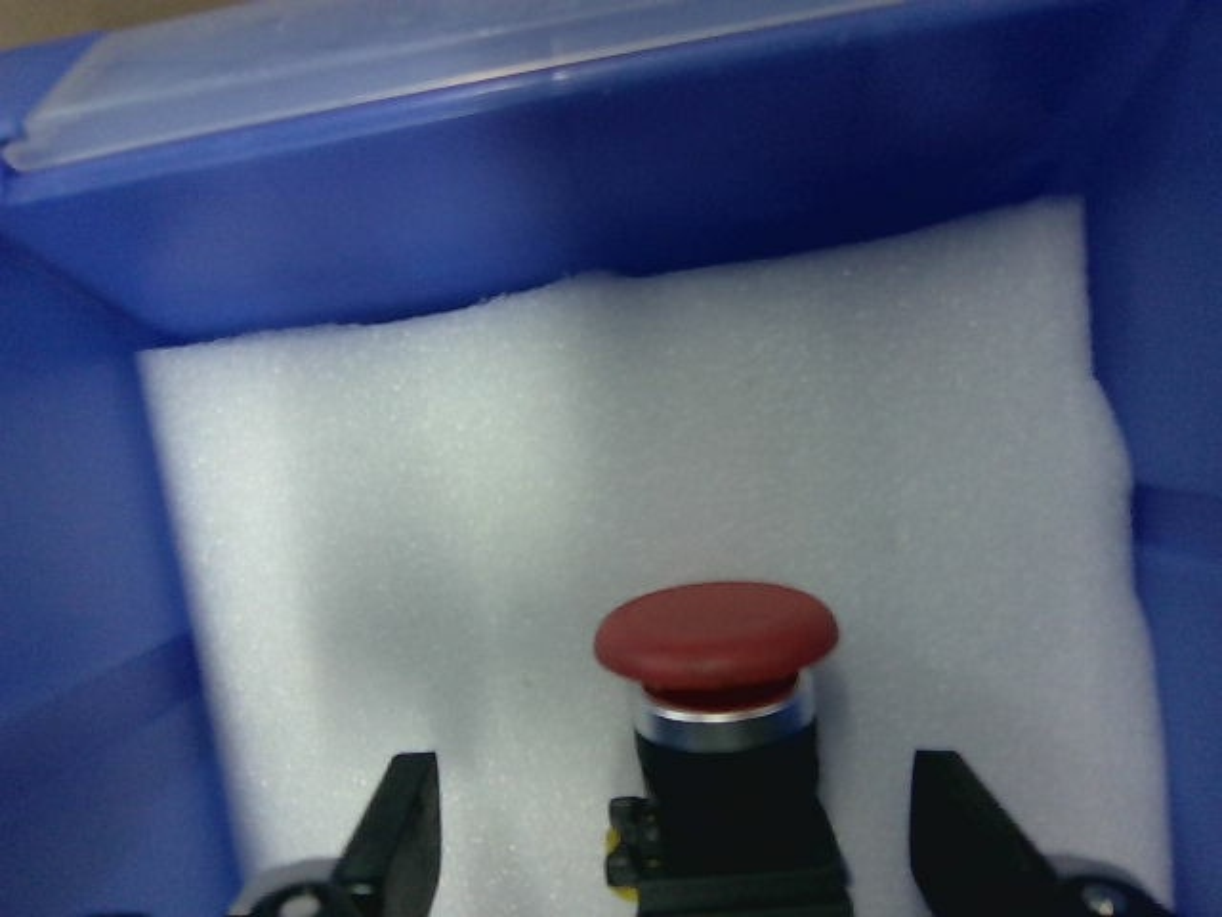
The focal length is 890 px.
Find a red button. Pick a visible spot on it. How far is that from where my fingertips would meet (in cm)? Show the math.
Where the fingertips would meet: at (684, 779), depth ≈ 16.0 cm
Red button: at (707, 644), depth ≈ 13.0 cm
Ahead = object depth − fingertip depth = 13.0 − 16.0 = -3.0 cm
Right of the fingertips ≈ 0.1 cm
Down from the fingertips ≈ -3.1 cm
Total distance = √(ahead² + right² + down²) = √((-3.0)² + 0.1² + (-3.1)²) = 4.3 cm
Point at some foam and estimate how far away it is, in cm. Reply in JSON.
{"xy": [422, 501], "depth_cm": 16.2}
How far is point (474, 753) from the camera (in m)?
0.165
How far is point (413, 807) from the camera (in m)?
0.130
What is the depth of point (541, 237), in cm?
15.0
